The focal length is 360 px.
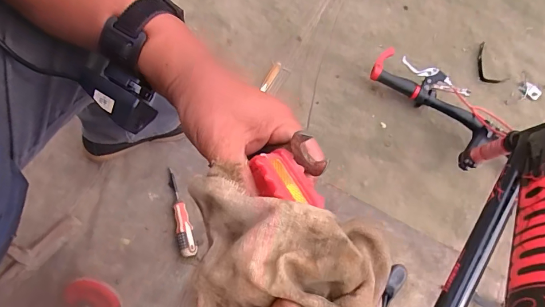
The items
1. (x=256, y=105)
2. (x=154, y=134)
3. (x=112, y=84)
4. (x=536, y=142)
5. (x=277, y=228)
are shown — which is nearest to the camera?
(x=277, y=228)

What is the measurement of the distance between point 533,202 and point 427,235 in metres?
0.33

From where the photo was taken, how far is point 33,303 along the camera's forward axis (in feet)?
2.32

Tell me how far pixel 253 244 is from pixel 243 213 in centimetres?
2.0

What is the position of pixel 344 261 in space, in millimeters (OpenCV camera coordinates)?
(42, 64, 214)

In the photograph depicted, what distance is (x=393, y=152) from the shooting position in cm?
83.8

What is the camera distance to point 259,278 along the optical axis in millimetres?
210

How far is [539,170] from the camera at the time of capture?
0.52 m

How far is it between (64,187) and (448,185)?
32.63 inches

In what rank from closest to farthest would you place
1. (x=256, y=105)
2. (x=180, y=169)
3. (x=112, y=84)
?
(x=256, y=105) → (x=112, y=84) → (x=180, y=169)

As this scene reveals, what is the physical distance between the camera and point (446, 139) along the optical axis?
0.83 m

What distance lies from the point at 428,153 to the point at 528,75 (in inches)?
12.27

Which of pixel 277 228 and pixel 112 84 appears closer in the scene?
pixel 277 228

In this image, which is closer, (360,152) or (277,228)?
(277,228)

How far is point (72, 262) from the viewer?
2.411 ft

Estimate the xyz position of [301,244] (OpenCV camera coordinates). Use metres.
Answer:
(0.018, 0.055, 0.220)

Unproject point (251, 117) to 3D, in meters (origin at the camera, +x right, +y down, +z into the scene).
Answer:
(-0.016, -0.026, 0.263)

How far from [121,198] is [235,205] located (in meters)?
0.63

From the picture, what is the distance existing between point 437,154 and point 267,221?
2.365ft

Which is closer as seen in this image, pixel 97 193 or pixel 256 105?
pixel 256 105

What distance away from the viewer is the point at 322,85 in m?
0.85

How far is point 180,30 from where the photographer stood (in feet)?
0.97

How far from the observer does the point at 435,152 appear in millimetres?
830
